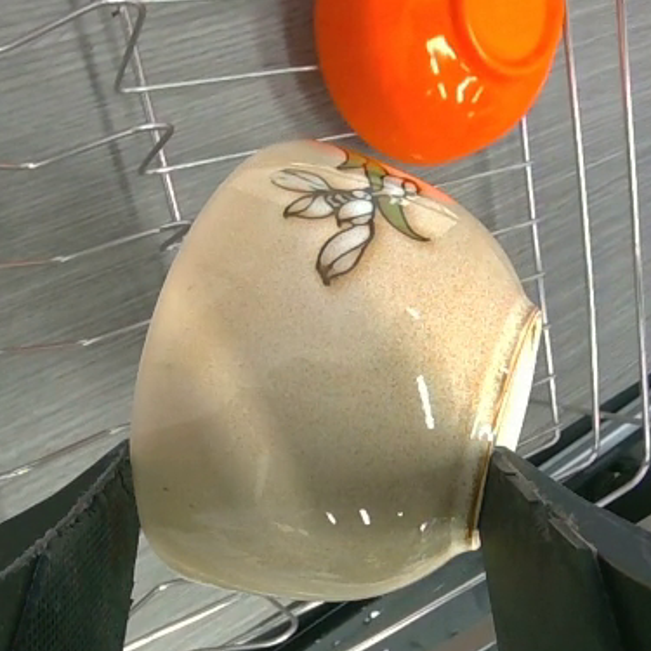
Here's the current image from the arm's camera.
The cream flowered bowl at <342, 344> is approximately 76 millimeters in width.
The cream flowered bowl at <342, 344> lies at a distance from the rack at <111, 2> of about 216 millimeters.
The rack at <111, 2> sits 264 millimeters from the camera.
